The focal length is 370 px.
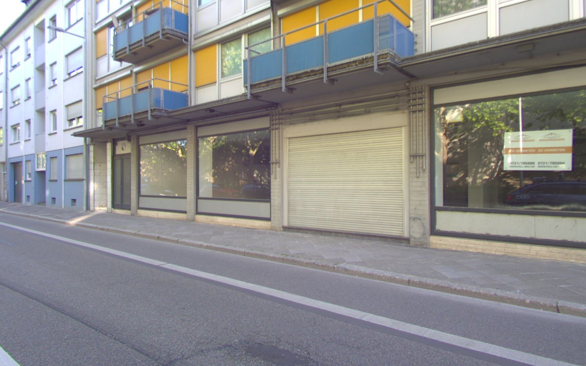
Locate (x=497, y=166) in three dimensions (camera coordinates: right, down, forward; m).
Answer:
(7.47, -0.59, 14.22)

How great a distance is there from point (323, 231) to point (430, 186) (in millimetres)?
2906

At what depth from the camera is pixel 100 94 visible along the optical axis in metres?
17.5

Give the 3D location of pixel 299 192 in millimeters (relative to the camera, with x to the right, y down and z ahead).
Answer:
(172, 238, 10175)

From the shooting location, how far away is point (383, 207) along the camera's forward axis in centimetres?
876

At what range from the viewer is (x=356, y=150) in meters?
9.13

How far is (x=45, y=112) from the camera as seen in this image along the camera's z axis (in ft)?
71.7

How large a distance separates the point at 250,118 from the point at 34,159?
19984mm

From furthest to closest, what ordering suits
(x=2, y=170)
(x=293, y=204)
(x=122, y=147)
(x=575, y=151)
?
(x=2, y=170)
(x=122, y=147)
(x=293, y=204)
(x=575, y=151)

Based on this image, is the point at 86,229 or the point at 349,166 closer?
the point at 349,166

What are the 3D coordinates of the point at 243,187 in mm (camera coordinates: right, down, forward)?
(-2776, 228, 20426)

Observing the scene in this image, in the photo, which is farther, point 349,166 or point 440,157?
point 349,166

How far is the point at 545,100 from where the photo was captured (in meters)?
7.57

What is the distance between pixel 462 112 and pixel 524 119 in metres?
5.98

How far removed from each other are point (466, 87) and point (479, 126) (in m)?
5.24

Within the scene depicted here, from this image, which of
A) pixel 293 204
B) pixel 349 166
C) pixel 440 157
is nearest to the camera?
pixel 440 157

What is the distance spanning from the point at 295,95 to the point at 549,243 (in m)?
6.04

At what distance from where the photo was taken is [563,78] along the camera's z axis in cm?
675

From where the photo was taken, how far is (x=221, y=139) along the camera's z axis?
1334 centimetres

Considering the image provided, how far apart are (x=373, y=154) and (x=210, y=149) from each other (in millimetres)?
6682

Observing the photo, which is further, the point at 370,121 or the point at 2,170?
the point at 2,170

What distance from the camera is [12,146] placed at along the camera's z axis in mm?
26288

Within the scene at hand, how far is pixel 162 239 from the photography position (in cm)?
993
